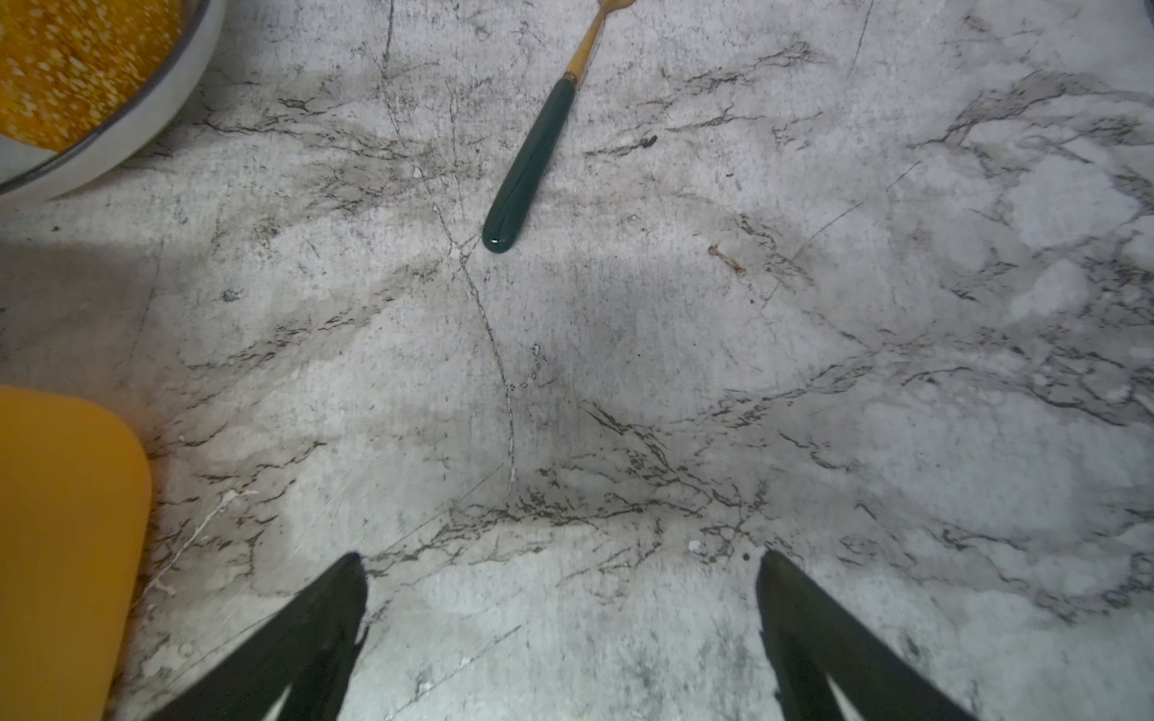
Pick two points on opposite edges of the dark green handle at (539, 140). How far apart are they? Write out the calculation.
True size ~ 8.9 cm
Opposite edges: (491, 250), (568, 77)
Apparent size = sqrt((568 - 491)**2 + (250 - 77)**2) = 189 px
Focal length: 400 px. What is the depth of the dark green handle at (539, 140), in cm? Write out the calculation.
Depth = focal length * true size / apparent size = 400 * 8.9 / 189 = 18.8 cm
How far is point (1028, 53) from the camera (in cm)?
20.3
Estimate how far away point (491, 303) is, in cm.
17.5
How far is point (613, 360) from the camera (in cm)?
17.0
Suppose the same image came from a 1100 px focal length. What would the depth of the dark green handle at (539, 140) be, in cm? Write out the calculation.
Depth = focal length * true size / apparent size = 1100 * 8.9 / 189 = 51.8 cm
